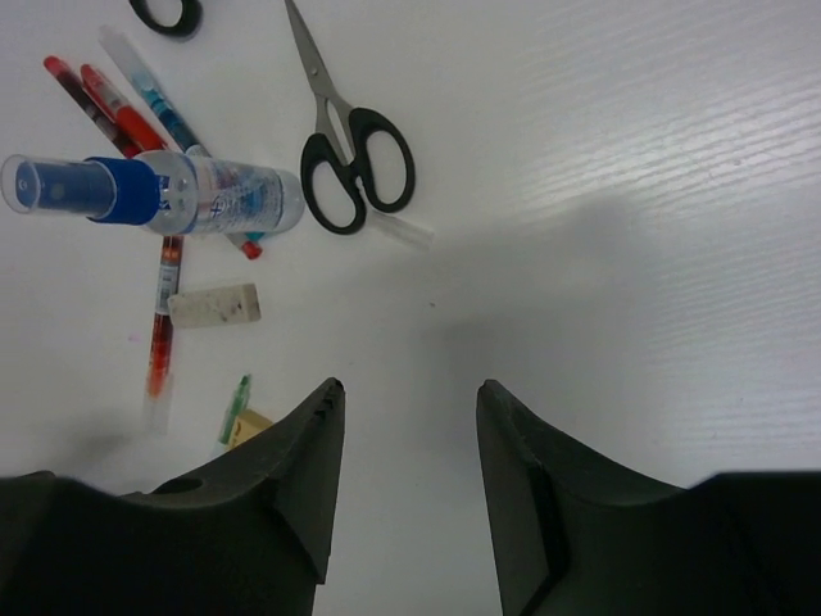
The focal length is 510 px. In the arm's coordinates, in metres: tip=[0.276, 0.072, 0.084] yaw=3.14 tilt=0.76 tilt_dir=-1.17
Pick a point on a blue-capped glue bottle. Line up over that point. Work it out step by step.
Blue-capped glue bottle: pixel (154, 193)
Spot straight below the gripper: (483, 331)
Gap right in the picture ≈ -0.096 m
Gap up in the picture ≈ 0.061 m
Picture right, in the arm's axes = (cos(yaw), sin(yaw)) = (cos(3.14), sin(3.14)) = (-1.000, 0.002)
Picture up, in the arm's axes = (-sin(yaw), cos(yaw)) = (-0.002, -1.000)
Move = gap right × picture right + gap up × picture up = -0.096 × (-1.000, 0.002) + 0.061 × (-0.002, -1.000) = (0.096, -0.061) m
New position = tip + move = (0.276, 0.072) + (0.096, -0.061) = (0.372, 0.011) m
Length of the move = √(0.096² + (-0.061)²) = 0.114 m
Already lined up (within 0.02 m)? 0.114 ≥ 0.02, so no
